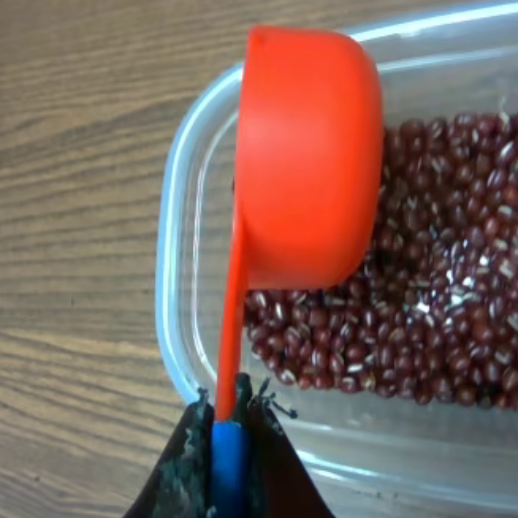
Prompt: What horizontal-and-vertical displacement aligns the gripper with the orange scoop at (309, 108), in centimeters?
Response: 1.3 centimetres right; 5.3 centimetres up

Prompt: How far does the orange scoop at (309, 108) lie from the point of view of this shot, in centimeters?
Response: approximately 10.1 centimetres

